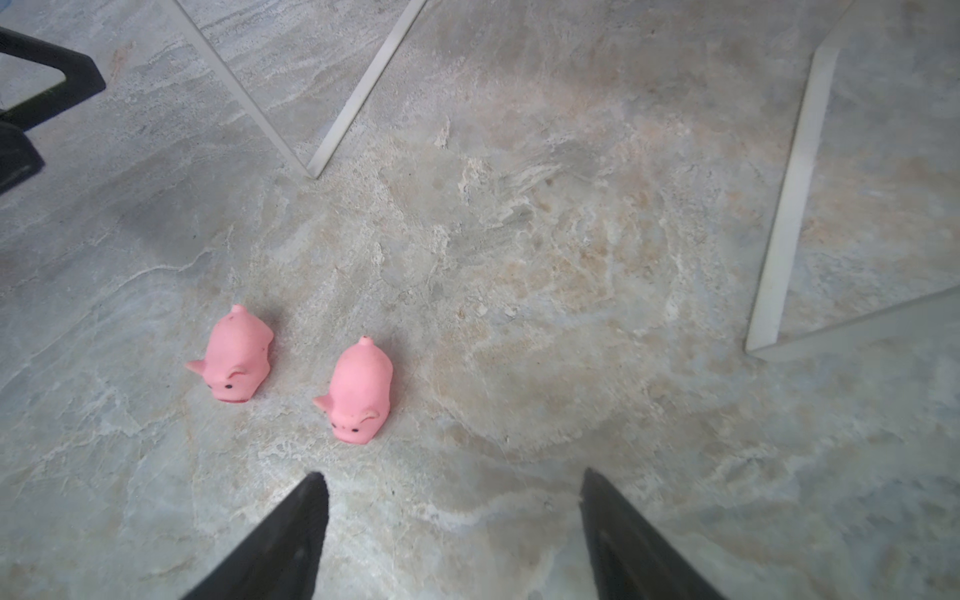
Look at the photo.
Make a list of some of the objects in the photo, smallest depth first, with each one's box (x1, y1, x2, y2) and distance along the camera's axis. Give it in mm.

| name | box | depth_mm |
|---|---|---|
| pink pig toy | [313, 336, 393, 444] | 163 |
| pink pig toy | [186, 304, 274, 403] | 178 |

